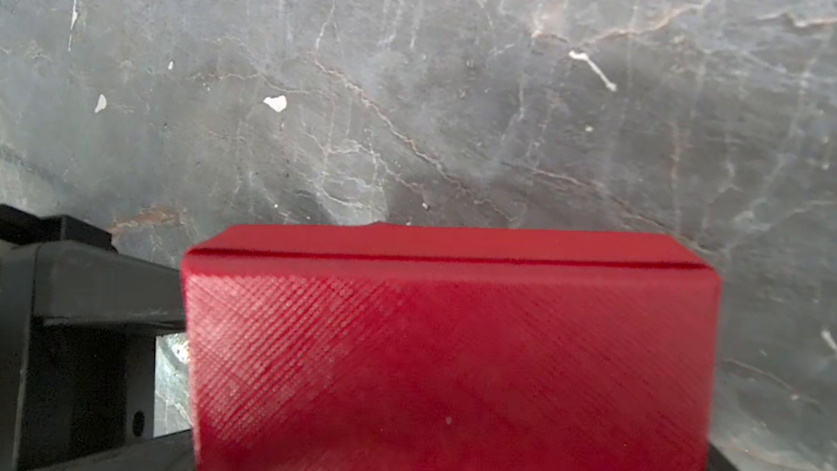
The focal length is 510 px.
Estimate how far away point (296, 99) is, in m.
0.186
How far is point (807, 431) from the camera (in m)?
0.116
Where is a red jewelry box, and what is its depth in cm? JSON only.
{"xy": [451, 392], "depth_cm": 7.3}
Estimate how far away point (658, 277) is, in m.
0.071
